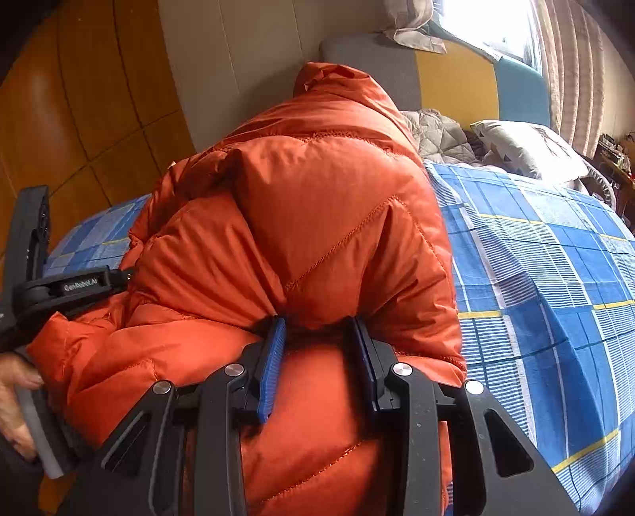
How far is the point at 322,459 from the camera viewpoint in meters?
0.058

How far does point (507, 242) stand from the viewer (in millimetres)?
231

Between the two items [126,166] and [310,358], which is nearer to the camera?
[310,358]

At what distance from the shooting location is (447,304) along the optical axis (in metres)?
0.099

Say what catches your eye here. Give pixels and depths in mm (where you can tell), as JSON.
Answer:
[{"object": "grey pillow", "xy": [528, 146]}, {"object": "blue plaid bed cover", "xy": [535, 258]}, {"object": "crumpled quilt", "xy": [441, 134], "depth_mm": 661}, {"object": "curtained window", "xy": [572, 67]}]

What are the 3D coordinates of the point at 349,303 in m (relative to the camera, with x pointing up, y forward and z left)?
(-0.016, 0.106, -0.014)

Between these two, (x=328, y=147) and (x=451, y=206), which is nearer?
(x=328, y=147)

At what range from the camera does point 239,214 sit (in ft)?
0.339

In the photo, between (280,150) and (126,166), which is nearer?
(280,150)

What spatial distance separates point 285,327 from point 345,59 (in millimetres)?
1028

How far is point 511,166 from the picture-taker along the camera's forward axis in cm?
51.7

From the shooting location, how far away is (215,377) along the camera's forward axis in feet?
0.224

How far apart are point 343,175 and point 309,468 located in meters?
0.110

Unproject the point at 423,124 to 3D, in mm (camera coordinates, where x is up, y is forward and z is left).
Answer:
(471, 653, -348)

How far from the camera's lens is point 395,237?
0.324 feet

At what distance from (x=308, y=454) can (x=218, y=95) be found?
157.2cm

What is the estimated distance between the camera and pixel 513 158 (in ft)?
1.634

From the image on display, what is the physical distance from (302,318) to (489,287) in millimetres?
195
